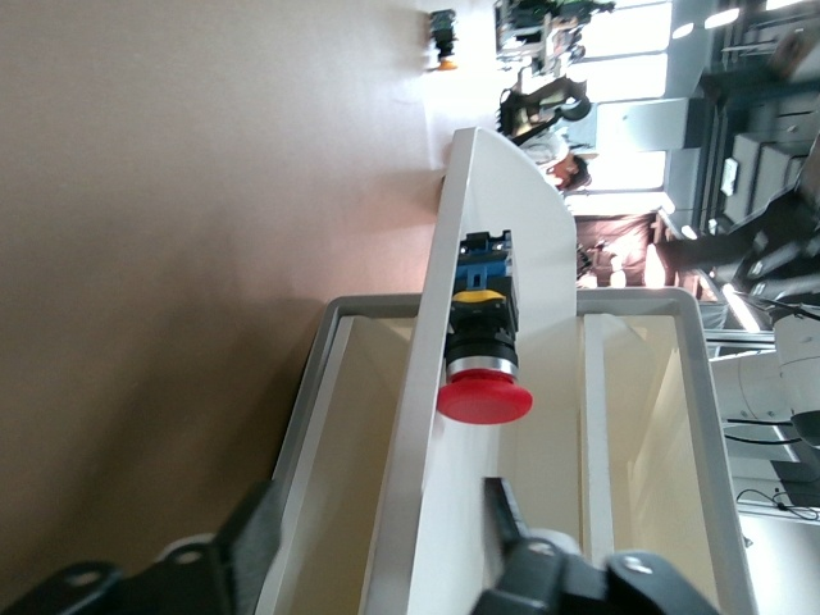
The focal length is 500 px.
(1) Looking down the gripper's axis, how far ahead of the tips is the button near (483, 349)? Tell me briefly.
Solution: Approx. 4.9cm.
(2) In the wrist view, how should the gripper be shifted to sit in line with the button near (483, 349)? Answer in a sentence.
Solution: Move 4.0cm to the right and 4.3cm up.
